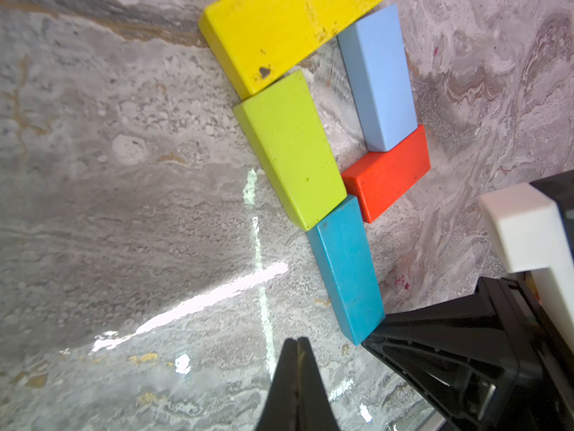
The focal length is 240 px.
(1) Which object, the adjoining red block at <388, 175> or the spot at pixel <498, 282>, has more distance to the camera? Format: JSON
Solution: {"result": "spot at pixel <498, 282>"}
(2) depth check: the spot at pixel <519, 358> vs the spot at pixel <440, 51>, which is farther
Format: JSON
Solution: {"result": "spot at pixel <440, 51>"}
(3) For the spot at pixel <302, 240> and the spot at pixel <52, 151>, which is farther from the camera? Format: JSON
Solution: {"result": "spot at pixel <302, 240>"}
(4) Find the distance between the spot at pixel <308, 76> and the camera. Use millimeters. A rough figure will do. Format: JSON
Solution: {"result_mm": 116}
